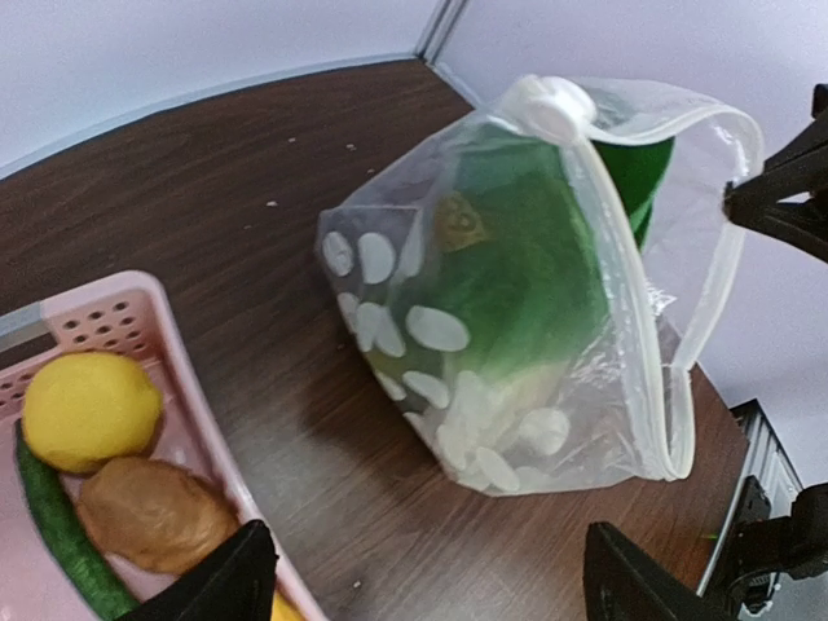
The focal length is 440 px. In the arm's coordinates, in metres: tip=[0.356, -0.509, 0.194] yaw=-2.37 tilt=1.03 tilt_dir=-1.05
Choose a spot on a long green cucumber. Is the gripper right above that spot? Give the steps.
Long green cucumber: pixel (98, 585)
Spot straight below the gripper: (315, 554)
Error right in the picture ≈ -0.122 m
Error up in the picture ≈ -0.039 m
Picture right, in the arm's axes = (cos(yaw), sin(yaw)) = (cos(-2.37), sin(-2.37)) = (-0.717, -0.697)
Picture up, in the arm's axes = (-sin(yaw), cos(yaw)) = (0.697, -0.717)
Move = error right × picture right + error up × picture up = -0.122 × (-0.717, -0.697) + (-0.039) × (0.697, -0.717) = (0.060, 0.113) m
New position = tip + move = (0.356, -0.509) + (0.060, 0.113) = (0.416, -0.396) m
Length of the move = √(0.060² + 0.113²) = 0.128 m
Lined up (within 0.02 m)? 0.128 ≥ 0.02, so no
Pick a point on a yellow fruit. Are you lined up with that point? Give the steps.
Yellow fruit: pixel (93, 404)
Spot straight below the gripper: (315, 554)
Error right in the picture ≈ -0.130 m
Error up in the picture ≈ 0.050 m
Picture right, in the arm's axes = (cos(yaw), sin(yaw)) = (cos(-2.37), sin(-2.37)) = (-0.717, -0.697)
Picture up, in the arm's axes = (-sin(yaw), cos(yaw)) = (0.697, -0.717)
Move = error right × picture right + error up × picture up = -0.130 × (-0.717, -0.697) + 0.050 × (0.697, -0.717) = (0.128, 0.055) m
New position = tip + move = (0.356, -0.509) + (0.128, 0.055) = (0.484, -0.454) m
Length of the move = √(0.128² + 0.055²) = 0.139 m
Lined up (within 0.02 m)? 0.139 ≥ 0.02, so no
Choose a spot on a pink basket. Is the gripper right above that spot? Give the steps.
Pink basket: pixel (119, 313)
Spot straight below the gripper: (315, 554)
Error right in the picture ≈ -0.129 m
Error up in the picture ≈ 0.099 m
Picture right, in the arm's axes = (cos(yaw), sin(yaw)) = (cos(-2.37), sin(-2.37)) = (-0.717, -0.697)
Picture up, in the arm's axes = (-sin(yaw), cos(yaw)) = (0.697, -0.717)
Move = error right × picture right + error up × picture up = -0.129 × (-0.717, -0.697) + 0.099 × (0.697, -0.717) = (0.161, 0.019) m
New position = tip + move = (0.356, -0.509) + (0.161, 0.019) = (0.517, -0.490) m
Length of the move = √(0.161² + 0.019²) = 0.162 m
Lined up (within 0.02 m)? 0.162 ≥ 0.02, so no
